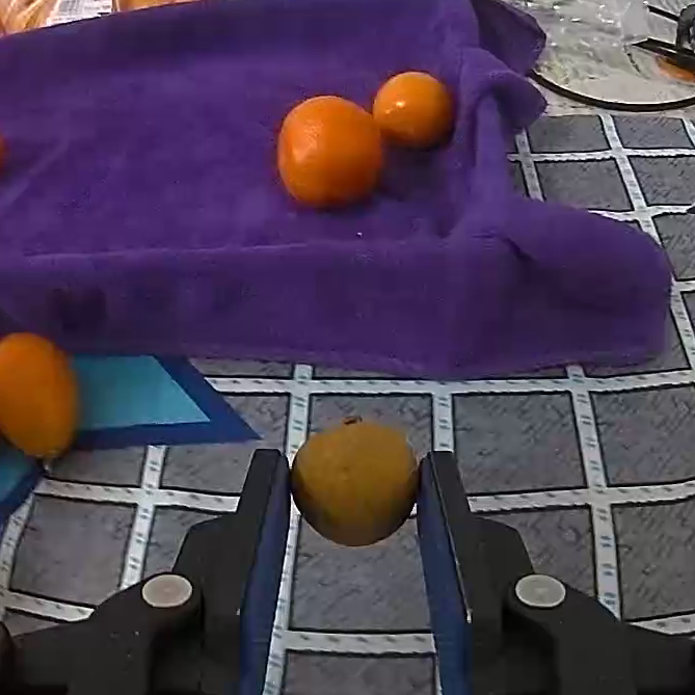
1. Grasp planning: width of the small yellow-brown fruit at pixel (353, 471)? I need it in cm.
~2.3 cm.
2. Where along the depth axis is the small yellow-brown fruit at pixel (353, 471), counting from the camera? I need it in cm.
~10.9 cm.
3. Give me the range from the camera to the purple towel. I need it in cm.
~24.5 cm.
